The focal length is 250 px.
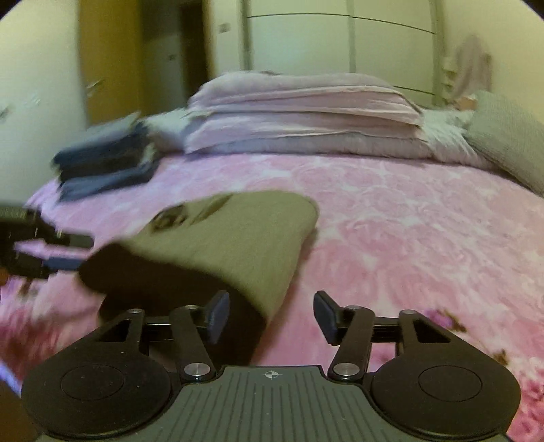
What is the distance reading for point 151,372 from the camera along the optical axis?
5.2 cm

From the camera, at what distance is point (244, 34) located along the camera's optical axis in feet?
4.822

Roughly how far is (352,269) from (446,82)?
6.132ft

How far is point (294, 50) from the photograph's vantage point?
58.40 inches

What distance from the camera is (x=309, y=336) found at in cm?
22.1

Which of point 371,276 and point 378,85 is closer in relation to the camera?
point 371,276

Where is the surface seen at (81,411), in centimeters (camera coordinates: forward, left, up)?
(3.3, 3.9, -3.8)

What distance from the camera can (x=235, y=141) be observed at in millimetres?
724

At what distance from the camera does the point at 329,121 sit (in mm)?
640

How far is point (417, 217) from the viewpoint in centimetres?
38.6

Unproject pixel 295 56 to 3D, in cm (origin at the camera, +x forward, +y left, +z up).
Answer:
(150.8, -27.1, 136.6)

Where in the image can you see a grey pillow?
(510, 143)

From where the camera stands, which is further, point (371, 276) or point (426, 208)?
point (426, 208)

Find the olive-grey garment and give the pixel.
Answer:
[238, 238]

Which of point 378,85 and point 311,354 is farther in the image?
point 378,85

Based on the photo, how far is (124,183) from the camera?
24.52 inches

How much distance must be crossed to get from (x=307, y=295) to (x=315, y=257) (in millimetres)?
70

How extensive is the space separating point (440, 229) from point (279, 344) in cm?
33.8

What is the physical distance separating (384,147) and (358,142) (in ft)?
0.260
